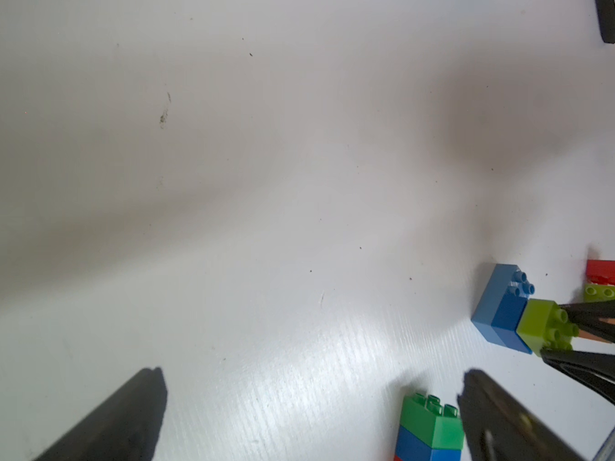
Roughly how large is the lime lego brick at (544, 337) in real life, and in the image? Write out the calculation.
Real size ≈ 3.9 cm
Edge pixels: (537, 355), (558, 306)
Apparent size = √((558 - 537)² + (355 - 306)²) = 53 px
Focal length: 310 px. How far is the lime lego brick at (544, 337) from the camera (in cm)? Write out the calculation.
Depth = focal length · real size / apparent size = 310 · 3.9 / 53 = 22.8 cm
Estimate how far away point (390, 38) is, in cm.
26.0
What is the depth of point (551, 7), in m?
0.387
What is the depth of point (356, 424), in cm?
21.6
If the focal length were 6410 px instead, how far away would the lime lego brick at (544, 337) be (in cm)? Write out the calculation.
Depth = focal length · real size / apparent size = 6410 · 3.9 / 53 = 471.7 cm
